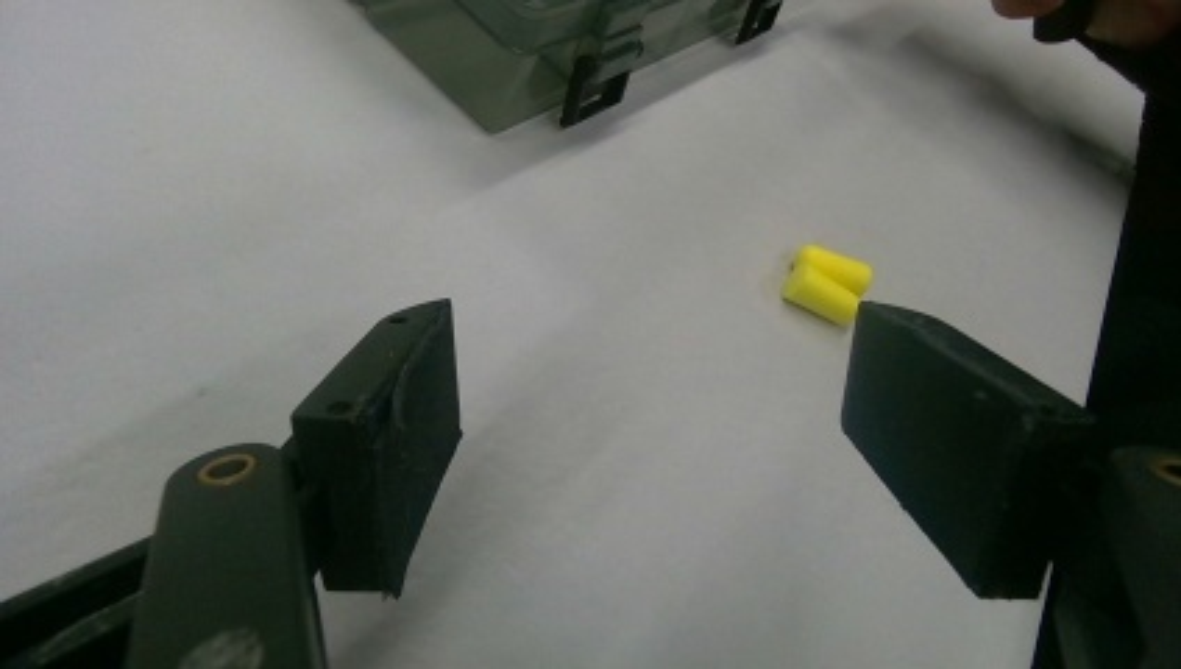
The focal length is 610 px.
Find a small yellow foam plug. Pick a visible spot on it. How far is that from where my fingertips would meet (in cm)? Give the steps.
Where the fingertips would meet: at (644, 345), depth: about 11.2 cm
Small yellow foam plug: at (831, 277), depth: about 19.8 cm
Ahead = object depth - fingertip depth = 19.8 - 11.2 = 8.6 cm
Right of the fingertips: about 6.9 cm
Down from the fingertips: about -2.1 cm
Distance = sqrt(ahead^2 + right^2 + down^2) = sqrt(8.6^2 + 6.9^2 + (-2.1)^2) = 11.2 cm
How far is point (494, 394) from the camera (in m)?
0.14
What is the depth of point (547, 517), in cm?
13.5
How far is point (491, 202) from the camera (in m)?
0.17
